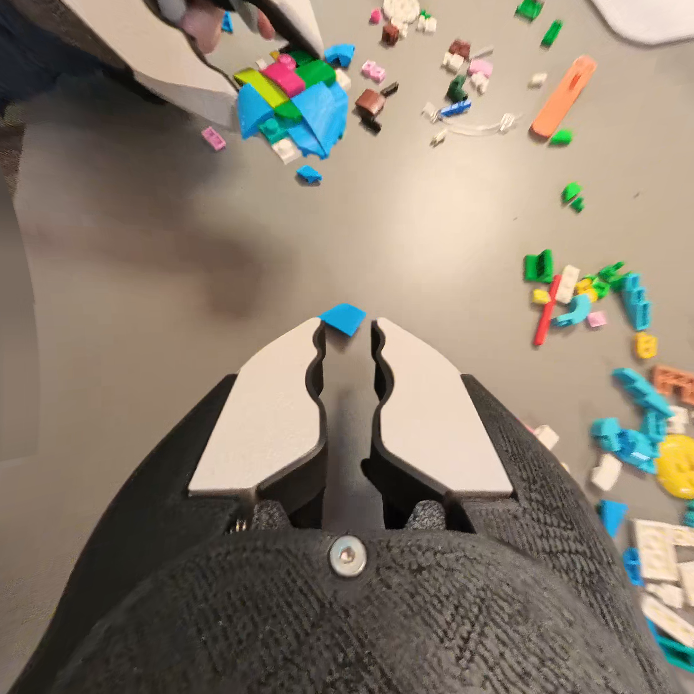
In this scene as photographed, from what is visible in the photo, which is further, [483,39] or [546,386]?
[483,39]

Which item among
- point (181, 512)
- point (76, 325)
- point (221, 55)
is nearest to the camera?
point (181, 512)

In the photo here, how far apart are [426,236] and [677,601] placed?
219 millimetres

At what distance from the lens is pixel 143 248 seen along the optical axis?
181 millimetres

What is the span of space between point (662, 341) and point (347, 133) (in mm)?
236

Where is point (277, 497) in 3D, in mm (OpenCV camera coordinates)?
(-15, 32, 67)

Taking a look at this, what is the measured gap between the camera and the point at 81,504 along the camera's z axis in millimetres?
148

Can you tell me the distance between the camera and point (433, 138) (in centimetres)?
20.7

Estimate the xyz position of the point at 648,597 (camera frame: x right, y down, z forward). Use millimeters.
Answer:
(141, 117, 145)

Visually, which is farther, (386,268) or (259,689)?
(386,268)

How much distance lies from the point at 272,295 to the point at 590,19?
34.5 centimetres

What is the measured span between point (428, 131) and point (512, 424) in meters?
0.216

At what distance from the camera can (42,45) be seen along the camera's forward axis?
174 mm

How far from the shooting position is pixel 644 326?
179mm

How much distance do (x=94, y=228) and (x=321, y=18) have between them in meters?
0.229

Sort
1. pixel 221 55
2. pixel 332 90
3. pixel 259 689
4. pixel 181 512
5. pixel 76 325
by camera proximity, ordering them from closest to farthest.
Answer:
pixel 259 689 < pixel 181 512 < pixel 332 90 < pixel 76 325 < pixel 221 55

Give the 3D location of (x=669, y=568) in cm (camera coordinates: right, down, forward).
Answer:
(15.3, 10.5, 14.7)

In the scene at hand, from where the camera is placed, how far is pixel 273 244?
0.186 meters

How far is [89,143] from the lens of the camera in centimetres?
19.7

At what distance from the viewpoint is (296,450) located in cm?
7.2

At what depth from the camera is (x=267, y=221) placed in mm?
189

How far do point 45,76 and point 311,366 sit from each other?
0.270 metres

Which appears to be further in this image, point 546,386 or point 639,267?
point 639,267
